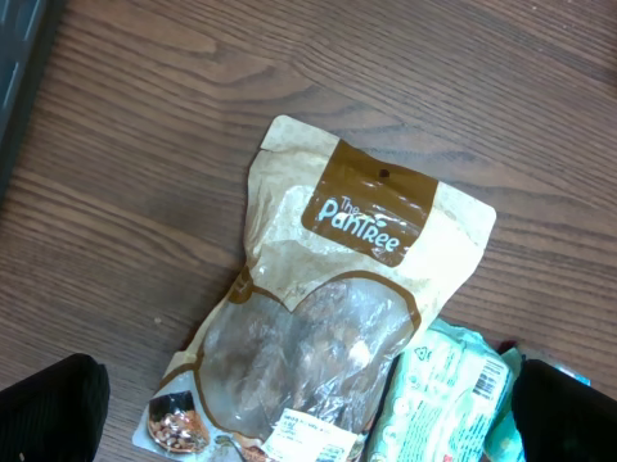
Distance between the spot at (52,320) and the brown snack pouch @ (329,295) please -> 18 cm
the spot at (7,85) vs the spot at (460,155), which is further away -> The spot at (460,155)
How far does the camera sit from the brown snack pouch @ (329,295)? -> 24 cm
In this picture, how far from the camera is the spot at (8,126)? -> 24 cm
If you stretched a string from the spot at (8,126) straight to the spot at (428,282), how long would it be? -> 27 cm
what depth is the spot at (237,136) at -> 27 cm
